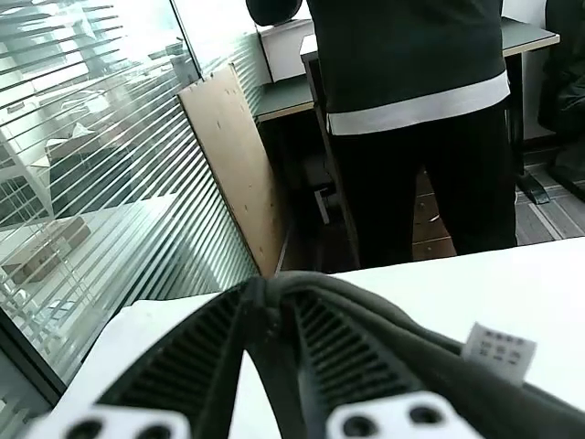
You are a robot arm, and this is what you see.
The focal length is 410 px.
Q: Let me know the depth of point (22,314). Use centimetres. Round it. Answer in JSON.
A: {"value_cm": 67}
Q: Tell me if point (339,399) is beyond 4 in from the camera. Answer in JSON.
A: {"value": false}
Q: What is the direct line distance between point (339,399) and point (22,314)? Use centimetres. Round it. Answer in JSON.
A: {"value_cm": 75}
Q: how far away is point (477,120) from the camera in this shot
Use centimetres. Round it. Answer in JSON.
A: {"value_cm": 87}
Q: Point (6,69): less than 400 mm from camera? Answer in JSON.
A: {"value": false}
